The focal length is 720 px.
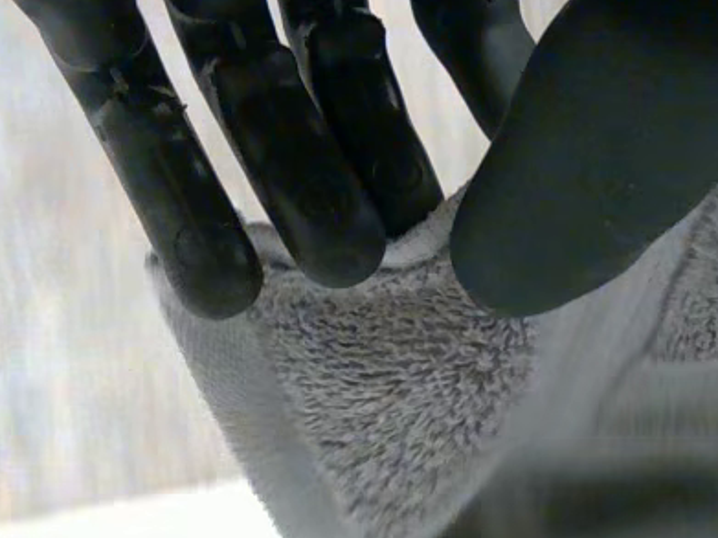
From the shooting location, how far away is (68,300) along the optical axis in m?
0.574

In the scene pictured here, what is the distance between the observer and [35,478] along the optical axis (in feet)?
1.911

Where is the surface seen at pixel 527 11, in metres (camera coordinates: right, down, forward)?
(0.141, -0.214, 0.595)

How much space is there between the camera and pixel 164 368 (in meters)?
0.587

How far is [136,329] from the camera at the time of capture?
58.2cm

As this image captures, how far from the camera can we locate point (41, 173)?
0.564 metres

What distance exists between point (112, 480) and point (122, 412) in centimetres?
5.6

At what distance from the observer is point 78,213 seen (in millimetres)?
569

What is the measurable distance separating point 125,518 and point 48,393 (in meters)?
0.115

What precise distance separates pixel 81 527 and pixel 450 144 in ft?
1.397

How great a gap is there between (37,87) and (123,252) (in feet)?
0.443

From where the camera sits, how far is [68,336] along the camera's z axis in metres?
0.576

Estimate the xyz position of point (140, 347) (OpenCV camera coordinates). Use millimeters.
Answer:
(-171, 63, 583)

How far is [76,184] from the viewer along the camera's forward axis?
0.567 meters

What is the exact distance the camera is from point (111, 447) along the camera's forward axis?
1.926 ft

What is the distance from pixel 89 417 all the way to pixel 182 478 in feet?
0.288

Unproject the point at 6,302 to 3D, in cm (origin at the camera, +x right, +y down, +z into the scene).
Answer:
(-26.6, 2.6, 56.9)
